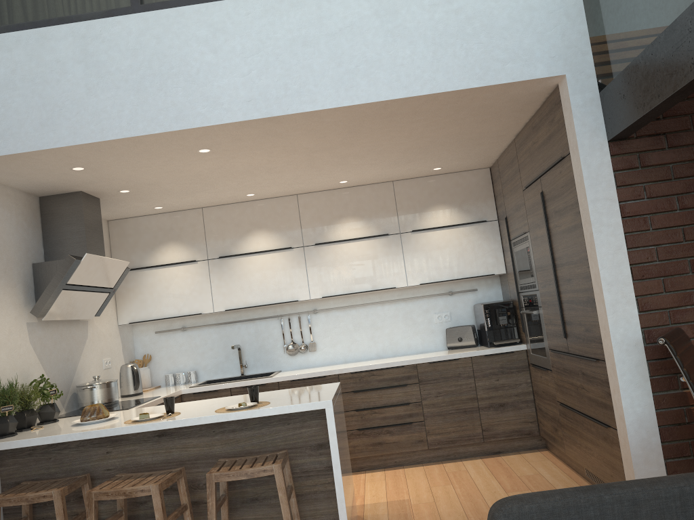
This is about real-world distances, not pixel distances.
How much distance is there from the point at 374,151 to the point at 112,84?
178 centimetres

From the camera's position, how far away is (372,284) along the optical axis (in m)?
5.26

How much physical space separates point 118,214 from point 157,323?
1.09 metres

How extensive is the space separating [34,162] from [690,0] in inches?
134

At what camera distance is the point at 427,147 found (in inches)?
172

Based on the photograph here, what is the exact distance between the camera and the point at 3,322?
12.1ft

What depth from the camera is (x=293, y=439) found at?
3344 mm

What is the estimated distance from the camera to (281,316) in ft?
18.2

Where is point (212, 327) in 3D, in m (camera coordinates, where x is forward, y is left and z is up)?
(5.60, 1.25, -0.63)

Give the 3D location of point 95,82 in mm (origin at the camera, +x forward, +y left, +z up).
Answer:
(3340, 1395, 989)

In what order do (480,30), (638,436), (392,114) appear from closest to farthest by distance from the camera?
1. (638,436)
2. (480,30)
3. (392,114)

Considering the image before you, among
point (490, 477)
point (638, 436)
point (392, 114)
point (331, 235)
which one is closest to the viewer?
point (638, 436)

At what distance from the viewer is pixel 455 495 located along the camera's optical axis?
398cm

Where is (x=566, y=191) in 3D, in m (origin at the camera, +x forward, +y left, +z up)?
(3.46, -1.26, 0.40)

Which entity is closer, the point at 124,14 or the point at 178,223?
the point at 124,14

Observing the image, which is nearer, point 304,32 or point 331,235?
point 304,32

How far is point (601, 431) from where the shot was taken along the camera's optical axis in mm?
3425

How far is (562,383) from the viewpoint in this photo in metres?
4.05

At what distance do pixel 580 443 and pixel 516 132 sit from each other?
84.2 inches

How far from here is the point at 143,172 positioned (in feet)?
13.3

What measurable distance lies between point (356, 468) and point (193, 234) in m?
2.46

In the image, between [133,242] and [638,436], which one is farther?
[133,242]

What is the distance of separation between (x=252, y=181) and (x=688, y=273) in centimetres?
303
